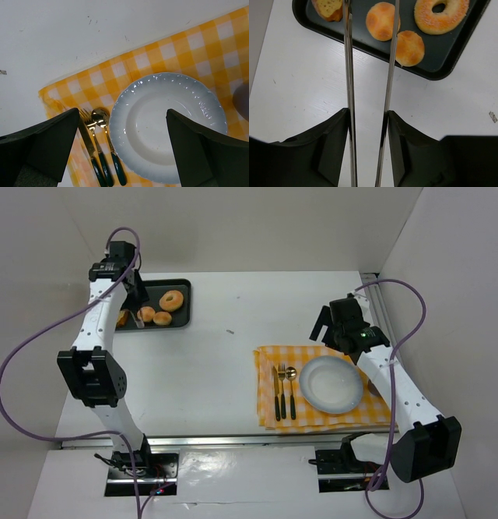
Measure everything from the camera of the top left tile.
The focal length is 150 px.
Q1. Tell me whether the jaws would still fall short of the fork at (84, 113) once pushed 20 cm along their axis. True or false?
A1. false

Q2. is the spoon at (99, 117) left of the jaws
True or false?
A2. true

Q3. Determine whether the fork at (84, 113) is positioned to the right of the gripper in the frame. True or false?
A3. false

Q4. The knife at (88, 142) is to the right of the end effector, true? True or false?
A4. false

Q5. I need the distance between the fingertips and the yellow checked cloth at (186, 51). Reply in plain English.
A5. The gap between the jaw tips and the yellow checked cloth at (186, 51) is about 19.3 cm.

